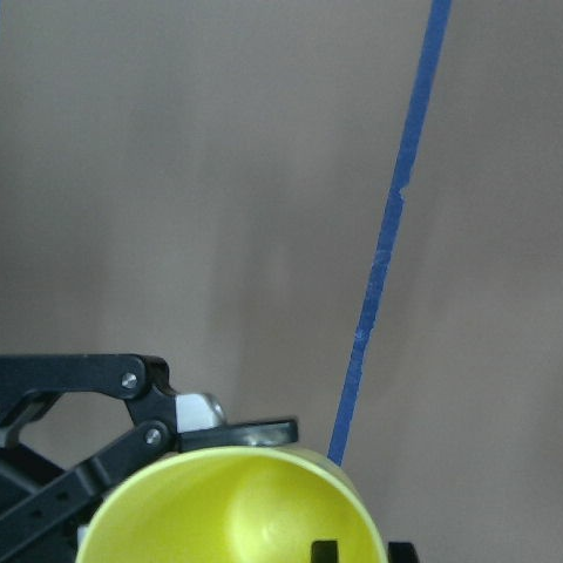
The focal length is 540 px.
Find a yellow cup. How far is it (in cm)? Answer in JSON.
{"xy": [215, 504], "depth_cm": 19.0}
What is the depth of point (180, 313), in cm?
37.5
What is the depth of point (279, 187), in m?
0.323
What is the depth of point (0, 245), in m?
0.484
